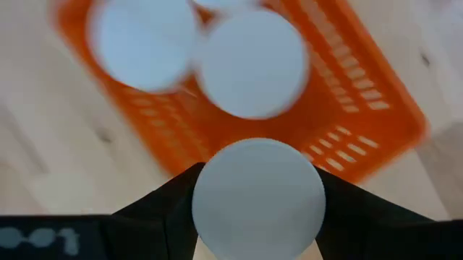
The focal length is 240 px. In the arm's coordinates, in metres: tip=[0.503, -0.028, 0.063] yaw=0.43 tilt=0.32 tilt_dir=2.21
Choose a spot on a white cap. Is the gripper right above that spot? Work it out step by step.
White cap: pixel (259, 201)
Spot straight below the gripper: (254, 173)
Error right in the picture ≈ 0.001 m
Error up in the picture ≈ -0.003 m
Picture right, in the arm's axes = (cos(yaw), sin(yaw)) = (cos(0.43), sin(0.43)) = (0.909, 0.417)
Picture up, in the arm's axes = (-sin(yaw), cos(yaw)) = (-0.417, 0.909)
Move = error right · picture right + error up · picture up = 0.001 · (0.909, 0.417) + (-0.003) · (-0.417, 0.909) = (0.002, -0.002) m
Goal = tip + move = (0.503, -0.028) + (0.002, -0.002) = (0.505, -0.030) m
Length of the move = √(0.002² + (-0.002)²) = 0.003 m
Lined up (within 0.02 m)? 0.003 < 0.02, so yes
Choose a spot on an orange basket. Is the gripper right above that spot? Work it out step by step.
Orange basket: pixel (352, 123)
Spot straight below the gripper: (254, 173)
Error right in the picture ≈ 0.062 m
Error up in the picture ≈ 0.023 m
Picture right, in the arm's axes = (cos(yaw), sin(yaw)) = (cos(0.43), sin(0.43)) = (0.909, 0.417)
Picture up, in the arm's axes = (-sin(yaw), cos(yaw)) = (-0.417, 0.909)
Move = error right · picture right + error up · picture up = 0.062 · (0.909, 0.417) + 0.023 · (-0.417, 0.909) = (0.047, 0.047) m
Goal = tip + move = (0.503, -0.028) + (0.047, 0.047) = (0.550, 0.019) m
Length of the move = √(0.047² + 0.047²) = 0.066 m
Lined up (within 0.02 m)? 0.066 ≥ 0.02, so no
